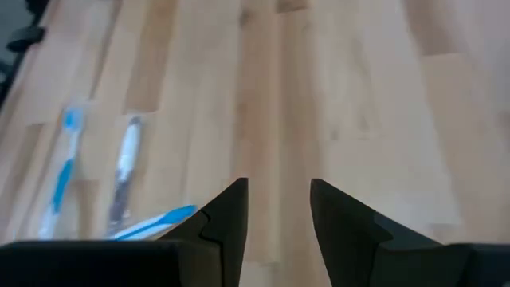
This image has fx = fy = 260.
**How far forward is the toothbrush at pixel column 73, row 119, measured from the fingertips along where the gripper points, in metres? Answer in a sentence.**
Along where the gripper points, the separation between its tips and the toothbrush at pixel column 73, row 119 is 0.200 m.

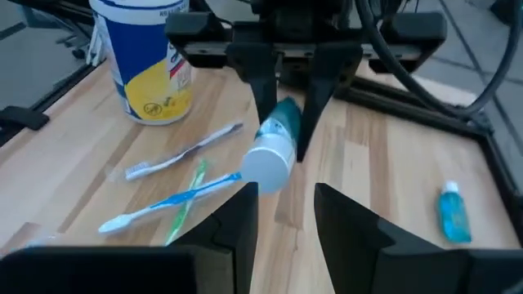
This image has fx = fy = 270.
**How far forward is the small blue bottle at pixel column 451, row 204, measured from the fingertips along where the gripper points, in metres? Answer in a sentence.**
Along where the gripper points, the separation between its tips and the small blue bottle at pixel column 451, row 204 is 0.237 m.

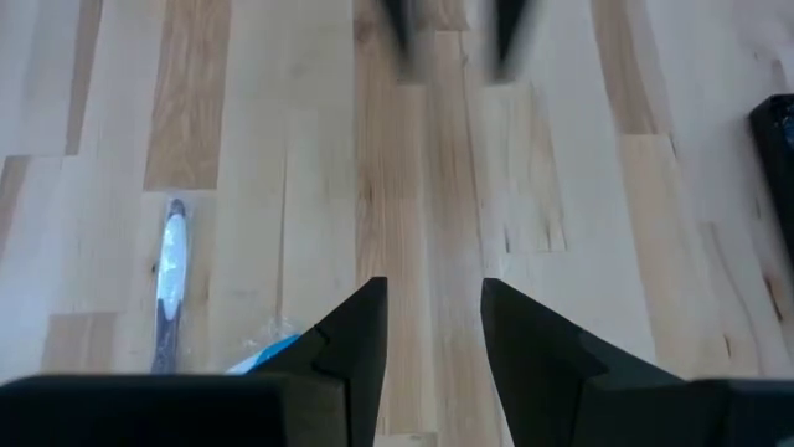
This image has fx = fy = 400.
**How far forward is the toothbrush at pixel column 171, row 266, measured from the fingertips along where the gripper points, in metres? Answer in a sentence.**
Along where the gripper points, the separation between its tips and the toothbrush at pixel column 171, row 266 is 0.121 m.

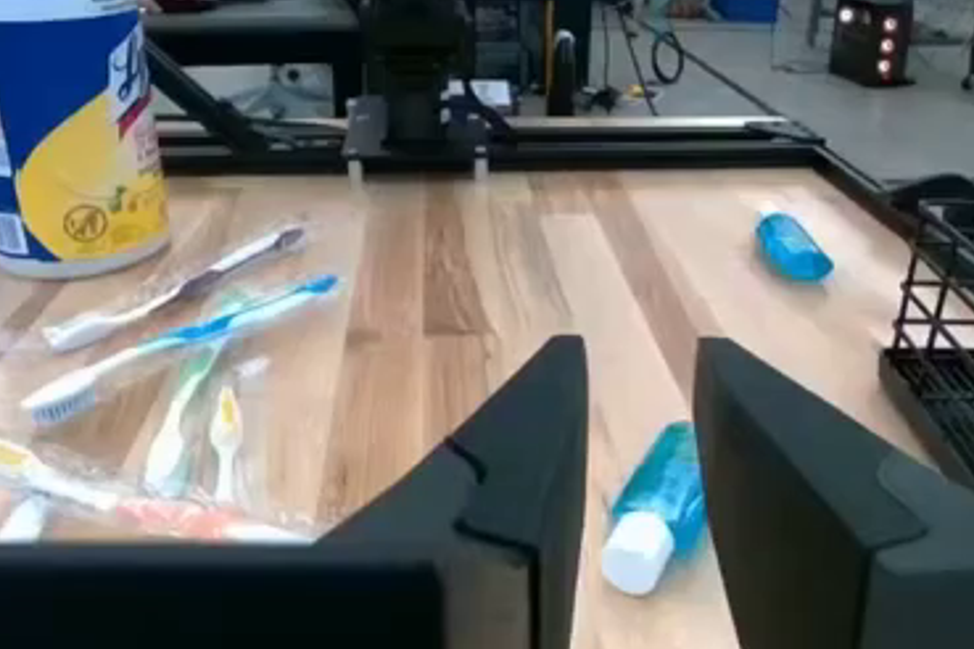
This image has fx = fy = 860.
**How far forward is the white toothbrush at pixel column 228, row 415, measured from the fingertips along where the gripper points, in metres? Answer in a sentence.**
Along where the gripper points, the separation between its tips and the white toothbrush at pixel column 228, row 415 is 0.253 m.

